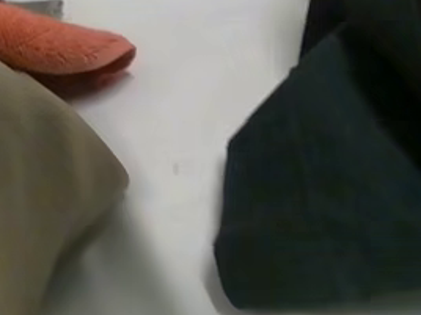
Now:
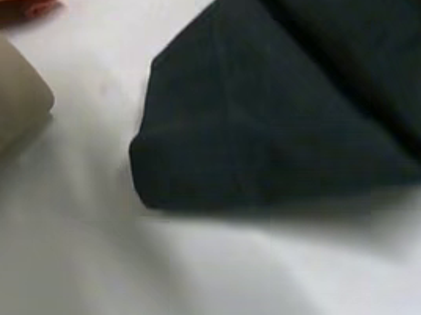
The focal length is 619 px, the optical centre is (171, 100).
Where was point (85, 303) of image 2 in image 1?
out of view
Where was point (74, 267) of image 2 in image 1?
out of view
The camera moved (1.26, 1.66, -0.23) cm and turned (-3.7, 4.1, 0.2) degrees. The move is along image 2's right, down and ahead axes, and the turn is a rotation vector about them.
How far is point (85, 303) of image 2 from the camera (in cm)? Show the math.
Match in image 1: out of view, so can't triangulate
Estimated depth ~ 17.4 cm
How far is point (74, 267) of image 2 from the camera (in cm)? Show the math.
Match in image 1: out of view, so can't triangulate
Estimated depth ~ 18.5 cm
